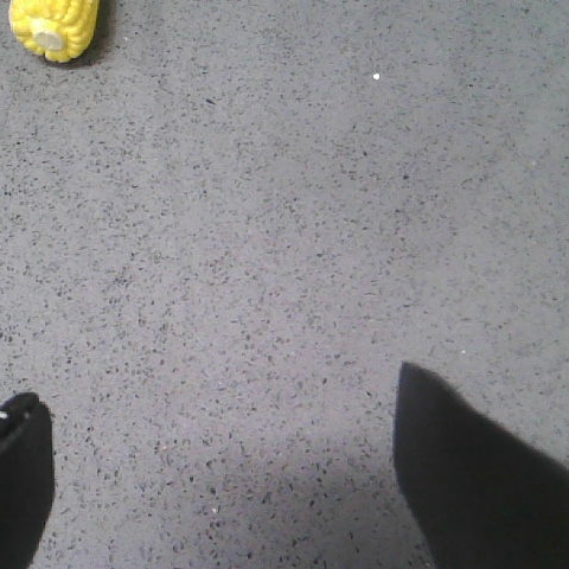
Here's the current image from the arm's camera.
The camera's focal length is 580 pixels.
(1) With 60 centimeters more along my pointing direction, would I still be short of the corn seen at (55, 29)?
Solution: no
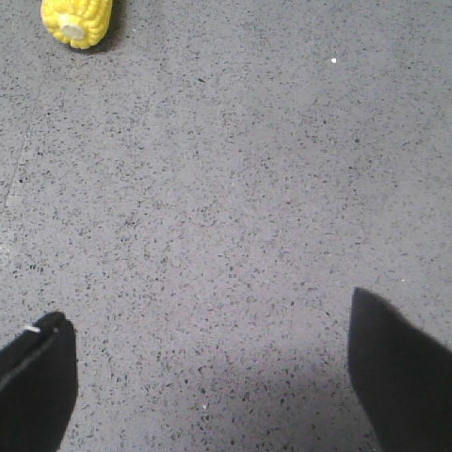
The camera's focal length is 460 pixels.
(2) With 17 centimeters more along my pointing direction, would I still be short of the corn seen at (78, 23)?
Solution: yes
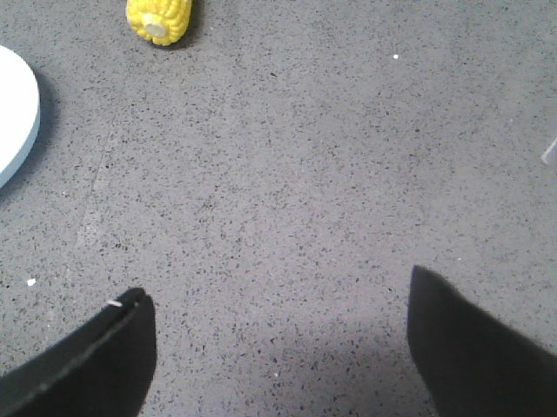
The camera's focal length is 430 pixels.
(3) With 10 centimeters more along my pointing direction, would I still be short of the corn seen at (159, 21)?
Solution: yes
